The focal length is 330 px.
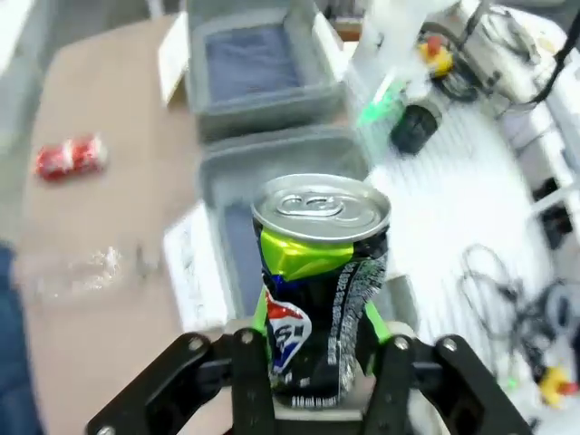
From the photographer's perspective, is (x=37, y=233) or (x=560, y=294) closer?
(x=37, y=233)

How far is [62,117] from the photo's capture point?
0.502m

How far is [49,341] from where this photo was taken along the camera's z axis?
38.6cm

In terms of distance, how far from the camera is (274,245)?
107mm

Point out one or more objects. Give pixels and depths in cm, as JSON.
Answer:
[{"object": "can", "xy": [318, 272], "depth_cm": 10.4}]

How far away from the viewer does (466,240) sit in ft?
2.104

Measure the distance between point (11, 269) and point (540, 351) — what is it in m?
1.066

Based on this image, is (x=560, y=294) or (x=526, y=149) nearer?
(x=560, y=294)

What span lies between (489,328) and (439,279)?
0.158 metres

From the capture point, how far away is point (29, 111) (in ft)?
4.684

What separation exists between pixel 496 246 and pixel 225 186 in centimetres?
59.9

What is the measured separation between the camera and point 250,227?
1.525 ft

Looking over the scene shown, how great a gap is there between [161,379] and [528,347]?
0.759m

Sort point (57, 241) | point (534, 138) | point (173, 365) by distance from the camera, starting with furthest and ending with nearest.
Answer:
1. point (534, 138)
2. point (57, 241)
3. point (173, 365)

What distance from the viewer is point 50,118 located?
0.501m

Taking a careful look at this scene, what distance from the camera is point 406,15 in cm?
49.2

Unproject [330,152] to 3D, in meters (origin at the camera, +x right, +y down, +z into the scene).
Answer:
(0.058, -0.099, 0.460)

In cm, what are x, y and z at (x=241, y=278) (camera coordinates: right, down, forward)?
(-6.6, 7.7, 44.3)
